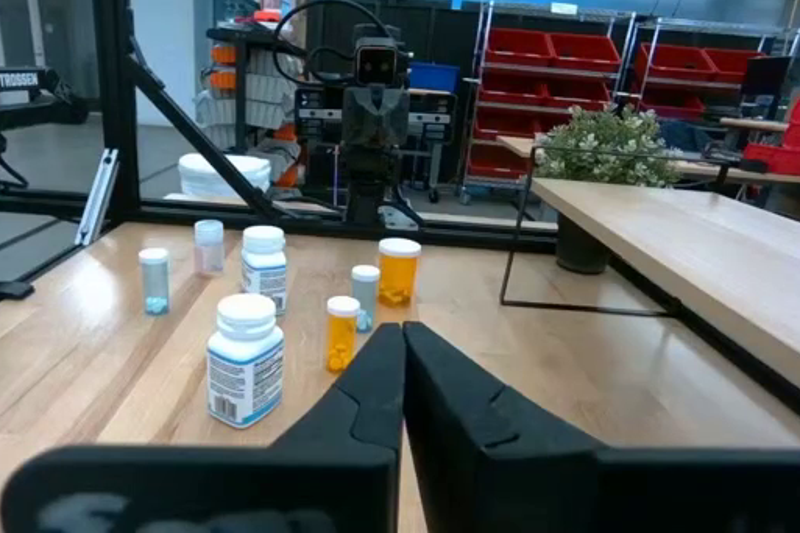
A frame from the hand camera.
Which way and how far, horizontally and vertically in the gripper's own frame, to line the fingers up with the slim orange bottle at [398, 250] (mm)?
Move 40 mm right and 126 mm down.

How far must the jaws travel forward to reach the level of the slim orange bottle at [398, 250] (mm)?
406 mm or so.

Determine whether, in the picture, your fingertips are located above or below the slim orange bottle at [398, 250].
The fingertips appear below the slim orange bottle at [398, 250] in the picture.

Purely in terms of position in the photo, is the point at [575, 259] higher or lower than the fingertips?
The point at [575, 259] is higher in the photo.

